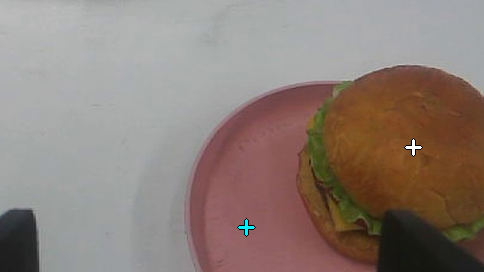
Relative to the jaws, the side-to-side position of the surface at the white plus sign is 11 cm right.
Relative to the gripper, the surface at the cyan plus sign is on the right.
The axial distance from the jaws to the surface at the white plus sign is 18 cm.
